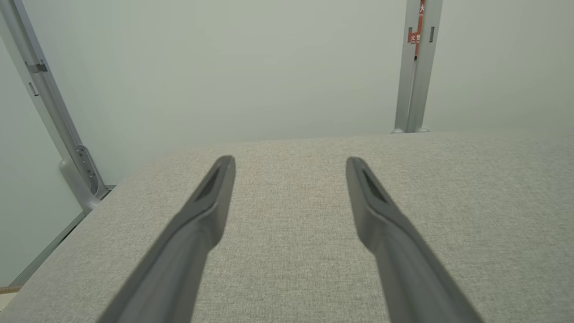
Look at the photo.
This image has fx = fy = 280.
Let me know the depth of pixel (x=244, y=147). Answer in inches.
About 18.6 in
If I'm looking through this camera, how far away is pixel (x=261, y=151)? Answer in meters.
About 0.452 m
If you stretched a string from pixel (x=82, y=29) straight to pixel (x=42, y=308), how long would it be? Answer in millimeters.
About 705 mm
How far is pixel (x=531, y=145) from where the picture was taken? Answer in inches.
About 15.7 in
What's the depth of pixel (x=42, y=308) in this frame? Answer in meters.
About 0.244 m
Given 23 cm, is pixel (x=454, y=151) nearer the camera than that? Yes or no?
No
